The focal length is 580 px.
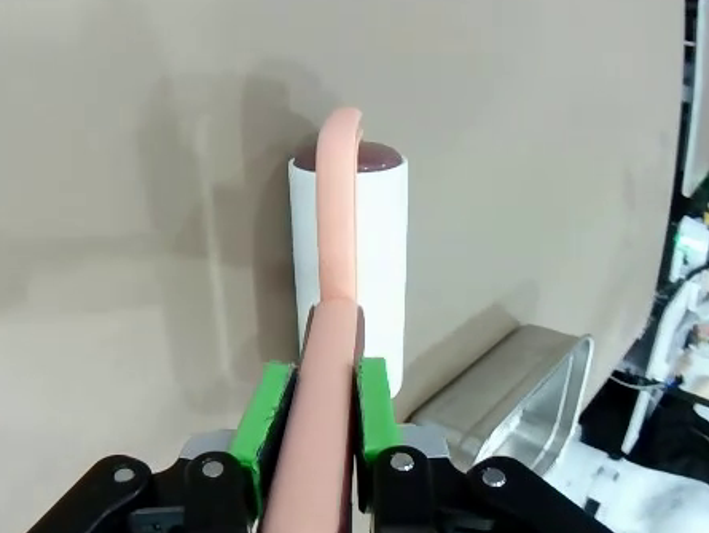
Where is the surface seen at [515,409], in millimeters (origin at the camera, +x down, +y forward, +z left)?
(85, 329, -96)

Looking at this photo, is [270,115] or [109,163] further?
[270,115]

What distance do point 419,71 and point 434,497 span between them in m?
0.216

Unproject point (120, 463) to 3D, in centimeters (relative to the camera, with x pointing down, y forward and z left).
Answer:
(3.9, 10.2, 4.5)

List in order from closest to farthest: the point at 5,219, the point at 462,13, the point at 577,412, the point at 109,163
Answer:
the point at 5,219 < the point at 109,163 < the point at 462,13 < the point at 577,412

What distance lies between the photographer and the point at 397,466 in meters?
0.107

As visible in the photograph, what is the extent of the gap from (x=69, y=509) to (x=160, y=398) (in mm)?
120

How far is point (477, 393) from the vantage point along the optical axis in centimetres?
35.2

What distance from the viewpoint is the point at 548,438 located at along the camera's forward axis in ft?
1.509

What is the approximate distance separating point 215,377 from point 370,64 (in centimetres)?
14.7

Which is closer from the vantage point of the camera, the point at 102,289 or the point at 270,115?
the point at 102,289

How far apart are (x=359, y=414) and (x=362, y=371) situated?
0.014 meters

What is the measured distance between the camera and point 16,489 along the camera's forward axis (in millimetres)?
168

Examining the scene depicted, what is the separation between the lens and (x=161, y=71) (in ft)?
0.564

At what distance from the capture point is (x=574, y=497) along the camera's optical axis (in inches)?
31.47

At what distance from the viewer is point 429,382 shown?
35.3cm

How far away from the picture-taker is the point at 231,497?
97 millimetres

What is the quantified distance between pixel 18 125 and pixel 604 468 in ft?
2.918

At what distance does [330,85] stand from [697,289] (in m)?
2.217

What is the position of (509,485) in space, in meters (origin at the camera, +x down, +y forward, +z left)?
(0.042, 0.103, -0.030)

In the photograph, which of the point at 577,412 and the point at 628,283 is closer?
the point at 577,412

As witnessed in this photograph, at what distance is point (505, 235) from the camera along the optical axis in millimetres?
378

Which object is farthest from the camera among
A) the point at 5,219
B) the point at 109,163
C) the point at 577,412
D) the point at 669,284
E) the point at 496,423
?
the point at 669,284
